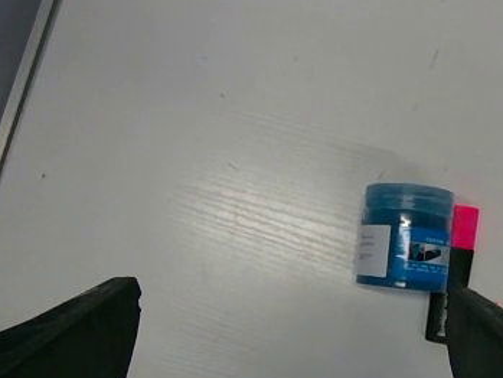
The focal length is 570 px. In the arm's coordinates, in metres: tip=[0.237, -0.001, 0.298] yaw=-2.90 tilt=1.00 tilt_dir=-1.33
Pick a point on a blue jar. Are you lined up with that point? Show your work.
Blue jar: pixel (405, 237)
Going straight down, the gripper lands at: (301, 297)
Offset right in the image ≈ 0.070 m
Offset up in the image ≈ 0.040 m
Image right, in the arm's axes = (cos(yaw), sin(yaw)) = (cos(-2.90), sin(-2.90)) = (-0.971, -0.239)
Image up, in the arm's axes = (-sin(yaw), cos(yaw)) = (0.239, -0.971)
Move = offset right × image right + offset up × image up = 0.070 × (-0.971, -0.239) + 0.040 × (0.239, -0.971) = (-0.058, -0.056) m
Target = tip + move = (0.237, -0.001) + (-0.058, -0.056) = (0.179, -0.057) m
Distance to move = √((-0.058)² + (-0.056)²) = 0.081 m
Lined up (within 0.02 m)? 0.081 ≥ 0.02, so no
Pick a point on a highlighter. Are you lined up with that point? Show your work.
Highlighter: pixel (456, 271)
Going straight down, the gripper lands at: (301, 297)
Offset right in the image ≈ 0.115 m
Offset up in the image ≈ 0.020 m
Image right, in the arm's axes = (cos(yaw), sin(yaw)) = (cos(-2.90), sin(-2.90)) = (-0.971, -0.239)
Image up, in the arm's axes = (-sin(yaw), cos(yaw)) = (0.239, -0.971)
Move = offset right × image right + offset up × image up = 0.115 × (-0.971, -0.239) + 0.020 × (0.239, -0.971) = (-0.107, -0.047) m
Target = tip + move = (0.237, -0.001) + (-0.107, -0.047) = (0.130, -0.048) m
Distance to move = √((-0.107)² + (-0.047)²) = 0.117 m
Lined up (within 0.02 m)? 0.117 ≥ 0.02, so no
